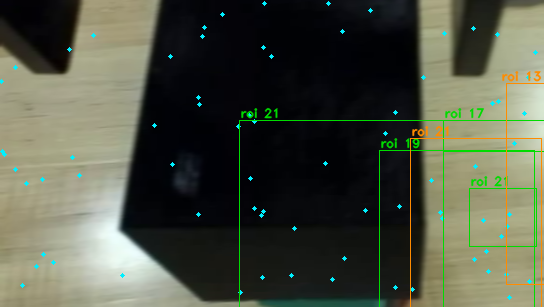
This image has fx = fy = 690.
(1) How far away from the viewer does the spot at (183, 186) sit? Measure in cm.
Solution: 14.8 centimetres.
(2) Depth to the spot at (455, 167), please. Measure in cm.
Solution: 37.2 centimetres.
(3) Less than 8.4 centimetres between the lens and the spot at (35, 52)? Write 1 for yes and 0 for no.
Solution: 0
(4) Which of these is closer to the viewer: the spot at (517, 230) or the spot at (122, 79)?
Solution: The spot at (517, 230).
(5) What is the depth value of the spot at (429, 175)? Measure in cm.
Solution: 37.2 centimetres.
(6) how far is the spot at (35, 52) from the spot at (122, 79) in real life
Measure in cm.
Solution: 27.4 centimetres.
